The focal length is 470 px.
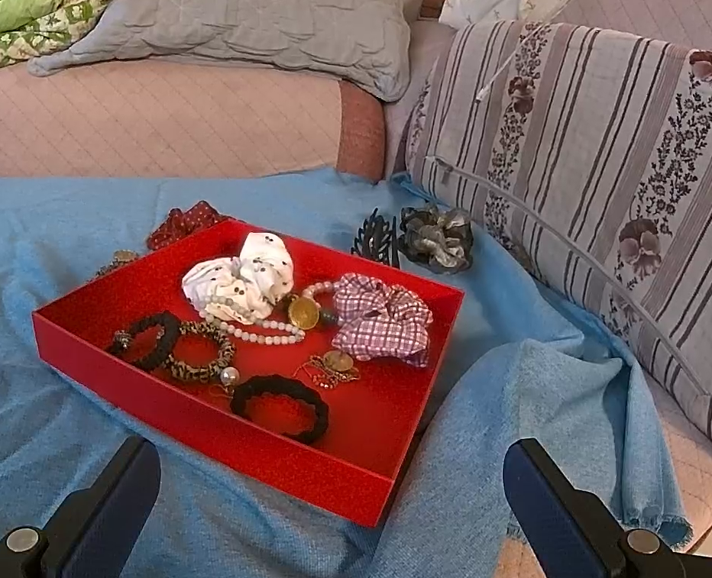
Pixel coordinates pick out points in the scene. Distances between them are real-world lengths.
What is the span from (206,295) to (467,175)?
0.492 metres

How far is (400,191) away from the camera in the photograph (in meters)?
0.767

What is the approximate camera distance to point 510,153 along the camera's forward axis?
601 mm

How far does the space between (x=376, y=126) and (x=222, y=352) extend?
2.148 feet

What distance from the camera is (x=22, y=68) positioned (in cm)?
55.5

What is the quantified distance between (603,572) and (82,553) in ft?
0.296

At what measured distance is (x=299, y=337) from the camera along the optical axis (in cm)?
33.6

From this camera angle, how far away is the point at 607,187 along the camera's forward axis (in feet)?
1.466

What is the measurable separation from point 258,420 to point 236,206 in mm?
386

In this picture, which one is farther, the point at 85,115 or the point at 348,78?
the point at 348,78

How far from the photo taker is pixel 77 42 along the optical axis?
573mm

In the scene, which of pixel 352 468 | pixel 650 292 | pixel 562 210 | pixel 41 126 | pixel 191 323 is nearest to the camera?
pixel 352 468

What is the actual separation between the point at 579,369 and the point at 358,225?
355mm

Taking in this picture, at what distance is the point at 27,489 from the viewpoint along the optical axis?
0.560 feet

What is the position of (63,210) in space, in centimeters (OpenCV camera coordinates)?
(-34.7, -9.8, 47.3)

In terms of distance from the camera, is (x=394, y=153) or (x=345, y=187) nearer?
(x=345, y=187)

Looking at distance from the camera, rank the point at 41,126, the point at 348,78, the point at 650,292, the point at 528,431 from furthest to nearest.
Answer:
the point at 348,78
the point at 41,126
the point at 650,292
the point at 528,431

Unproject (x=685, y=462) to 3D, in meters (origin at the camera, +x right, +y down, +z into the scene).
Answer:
(0.283, 0.142, 0.304)

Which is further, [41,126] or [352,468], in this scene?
[41,126]

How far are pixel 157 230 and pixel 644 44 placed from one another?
561 mm

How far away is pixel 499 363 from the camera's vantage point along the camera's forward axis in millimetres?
284

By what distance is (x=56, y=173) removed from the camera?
61.3 centimetres

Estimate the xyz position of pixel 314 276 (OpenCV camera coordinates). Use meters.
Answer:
(-0.039, -0.012, 0.437)
